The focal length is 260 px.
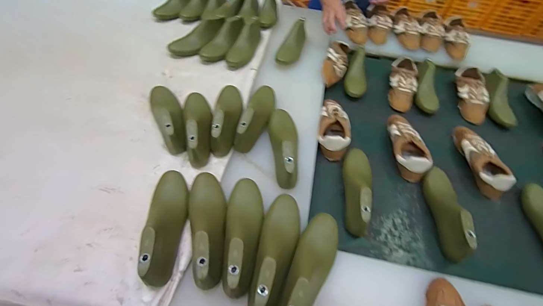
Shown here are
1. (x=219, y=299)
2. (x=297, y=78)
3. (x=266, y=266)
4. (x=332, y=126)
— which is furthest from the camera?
(x=297, y=78)

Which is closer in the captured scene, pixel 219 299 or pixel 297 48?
pixel 219 299

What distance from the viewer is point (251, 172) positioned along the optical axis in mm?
693

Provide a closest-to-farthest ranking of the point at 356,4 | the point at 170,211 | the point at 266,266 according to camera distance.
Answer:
the point at 266,266
the point at 170,211
the point at 356,4

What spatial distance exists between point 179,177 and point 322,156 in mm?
403

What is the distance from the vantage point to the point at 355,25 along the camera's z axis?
3.631ft

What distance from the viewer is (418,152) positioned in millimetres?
765

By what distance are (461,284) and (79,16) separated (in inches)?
70.64

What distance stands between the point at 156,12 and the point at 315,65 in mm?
686

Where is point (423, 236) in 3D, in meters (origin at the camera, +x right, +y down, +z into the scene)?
(0.387, 0.212, 0.671)

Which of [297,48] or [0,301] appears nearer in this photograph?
[0,301]

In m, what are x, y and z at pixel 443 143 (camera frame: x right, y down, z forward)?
(0.562, -0.030, 0.859)

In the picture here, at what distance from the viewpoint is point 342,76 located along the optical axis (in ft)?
3.188

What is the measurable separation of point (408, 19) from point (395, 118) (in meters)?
0.556

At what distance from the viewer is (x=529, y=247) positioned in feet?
2.169

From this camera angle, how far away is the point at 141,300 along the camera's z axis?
507 mm

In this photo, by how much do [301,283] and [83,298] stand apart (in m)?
0.424

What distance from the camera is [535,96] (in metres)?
0.958

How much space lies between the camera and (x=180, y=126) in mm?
754

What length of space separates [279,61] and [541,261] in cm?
92.6

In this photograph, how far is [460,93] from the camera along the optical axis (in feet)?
3.108

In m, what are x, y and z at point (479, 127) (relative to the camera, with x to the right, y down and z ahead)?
(0.755, -0.091, 0.957)

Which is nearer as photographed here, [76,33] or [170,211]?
[170,211]
